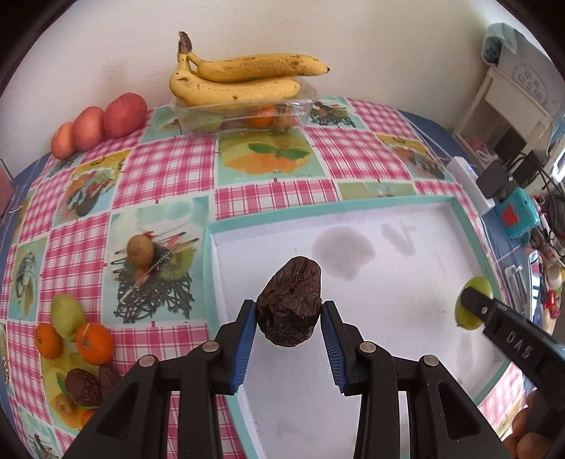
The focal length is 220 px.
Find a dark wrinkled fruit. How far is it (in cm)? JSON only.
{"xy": [290, 300], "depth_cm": 10.8}
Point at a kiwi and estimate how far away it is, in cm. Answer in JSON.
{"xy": [140, 250], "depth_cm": 14.4}
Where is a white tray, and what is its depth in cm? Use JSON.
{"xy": [406, 318], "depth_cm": 16.3}
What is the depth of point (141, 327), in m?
0.136
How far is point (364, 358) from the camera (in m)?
0.069
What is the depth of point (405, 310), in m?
0.166
